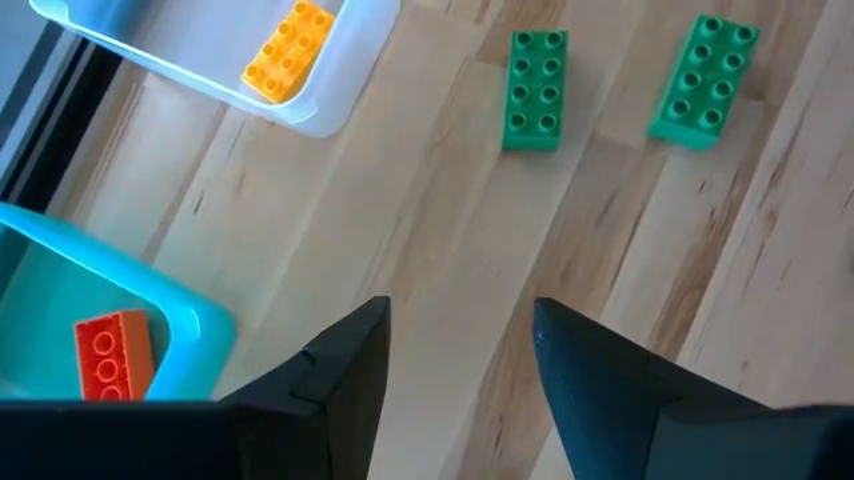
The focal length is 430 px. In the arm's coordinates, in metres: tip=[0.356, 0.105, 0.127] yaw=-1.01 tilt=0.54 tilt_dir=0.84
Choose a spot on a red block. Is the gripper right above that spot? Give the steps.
Red block: pixel (111, 338)
Where the gripper would land: (489, 318)
Gap right in the image ≈ -0.226 m
Gap up in the image ≈ -0.012 m
Image right, in the arm's axes = (cos(yaw), sin(yaw)) = (cos(-1.01), sin(-1.01)) = (0.532, -0.847)
Image up, in the arm's axes = (-sin(yaw), cos(yaw)) = (0.847, 0.532)
Move = gap right · image right + gap up · image up = -0.226 · (0.532, -0.847) + (-0.012) · (0.847, 0.532) = (-0.130, 0.185) m
New position = tip + move = (0.356, 0.105) + (-0.130, 0.185) = (0.226, 0.290) m
Distance to move = √((-0.130)² + 0.185²) = 0.226 m
Lined up (within 0.02 m)? 0.226 ≥ 0.02, so no
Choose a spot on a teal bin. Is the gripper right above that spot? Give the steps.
Teal bin: pixel (72, 280)
Where the gripper would land: (489, 318)
Gap right in the image ≈ -0.276 m
Gap up in the image ≈ 0.026 m
Image right, in the arm's axes = (cos(yaw), sin(yaw)) = (cos(-1.01), sin(-1.01)) = (0.532, -0.847)
Image up, in the arm's axes = (-sin(yaw), cos(yaw)) = (0.847, 0.532)
Move = gap right · image right + gap up · image up = -0.276 · (0.532, -0.847) + 0.026 · (0.847, 0.532) = (-0.125, 0.248) m
New position = tip + move = (0.356, 0.105) + (-0.125, 0.248) = (0.231, 0.353) m
Distance to move = √((-0.125)² + 0.248²) = 0.278 m
Lined up (within 0.02 m)? 0.278 ≥ 0.02, so no
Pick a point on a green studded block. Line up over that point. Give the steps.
Green studded block: pixel (691, 112)
Where the gripper would land: (489, 318)
Gap right in the image ≈ 0.108 m
Gap up in the image ≈ 0.104 m
Image right, in the arm's axes = (cos(yaw), sin(yaw)) = (cos(-1.01), sin(-1.01)) = (0.532, -0.847)
Image up, in the arm's axes = (-sin(yaw), cos(yaw)) = (0.847, 0.532)
Move = gap right · image right + gap up · image up = 0.108 · (0.532, -0.847) + 0.104 · (0.847, 0.532) = (0.146, -0.036) m
New position = tip + move = (0.356, 0.105) + (0.146, -0.036) = (0.502, 0.069) m
Distance to move = √(0.146² + (-0.036)²) = 0.150 m
Lined up before moving (within 0.02 m)? 0.150 ≥ 0.02, so no
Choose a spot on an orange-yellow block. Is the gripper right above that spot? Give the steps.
Orange-yellow block: pixel (276, 71)
Where the gripper would land: (489, 318)
Gap right in the image ≈ -0.123 m
Gap up in the image ≈ 0.148 m
Image right, in the arm's axes = (cos(yaw), sin(yaw)) = (cos(-1.01), sin(-1.01)) = (0.532, -0.847)
Image up, in the arm's axes = (-sin(yaw), cos(yaw)) = (0.847, 0.532)
Move = gap right · image right + gap up · image up = -0.123 · (0.532, -0.847) + 0.148 · (0.847, 0.532) = (0.060, 0.183) m
New position = tip + move = (0.356, 0.105) + (0.060, 0.183) = (0.416, 0.288) m
Distance to move = √(0.060² + 0.183²) = 0.193 m
Lined up (within 0.02 m)? 0.193 ≥ 0.02, so no
